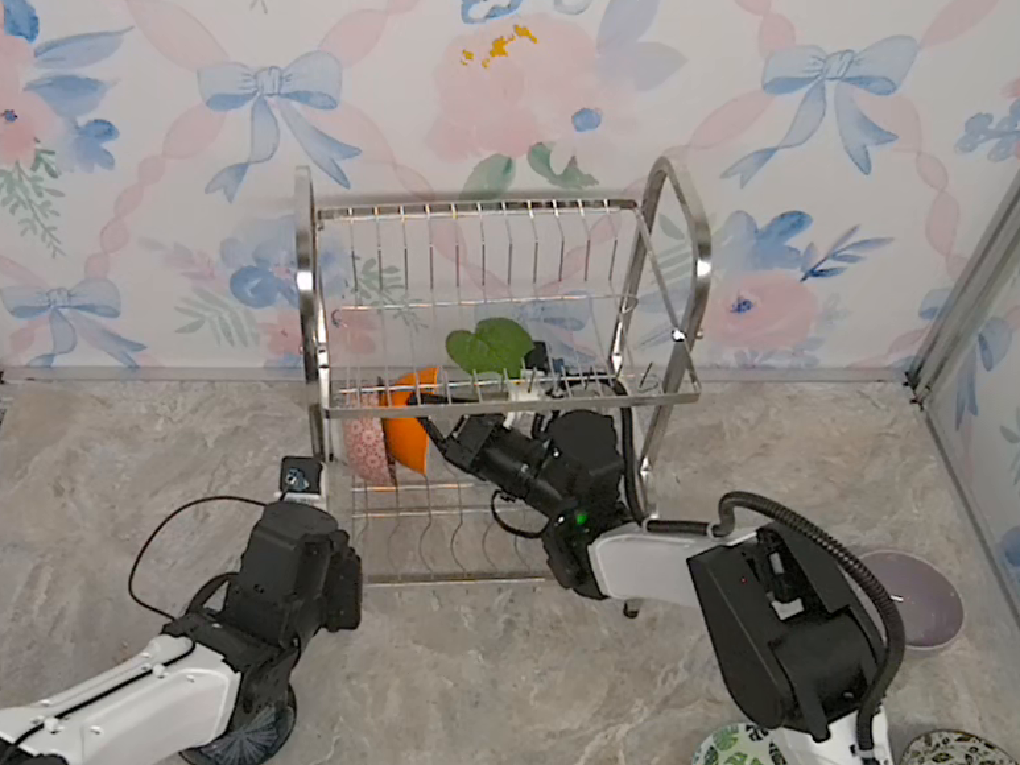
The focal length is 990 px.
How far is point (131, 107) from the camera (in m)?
0.998
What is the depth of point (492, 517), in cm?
95.5
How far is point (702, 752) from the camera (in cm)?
87.4
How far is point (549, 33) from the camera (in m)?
0.941
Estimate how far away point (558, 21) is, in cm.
93.6
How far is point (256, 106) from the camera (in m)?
1.002
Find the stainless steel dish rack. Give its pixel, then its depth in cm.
(416, 319), 120.8 cm
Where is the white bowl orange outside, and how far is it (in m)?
(407, 438), 0.996 m
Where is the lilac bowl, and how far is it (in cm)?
(932, 612), 96.9 cm
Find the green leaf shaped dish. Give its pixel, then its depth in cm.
(499, 343), 87.5 cm
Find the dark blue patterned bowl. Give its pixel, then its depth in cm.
(256, 734), 91.1 cm
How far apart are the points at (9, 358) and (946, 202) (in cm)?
111.8
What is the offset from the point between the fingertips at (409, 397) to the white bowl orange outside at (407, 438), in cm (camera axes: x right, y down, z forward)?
-0.3, 4.1, -0.1
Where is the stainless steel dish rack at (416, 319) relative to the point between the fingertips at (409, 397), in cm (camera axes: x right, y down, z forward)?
1.0, -11.2, 21.1
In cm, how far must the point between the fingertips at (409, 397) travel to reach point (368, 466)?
8.2
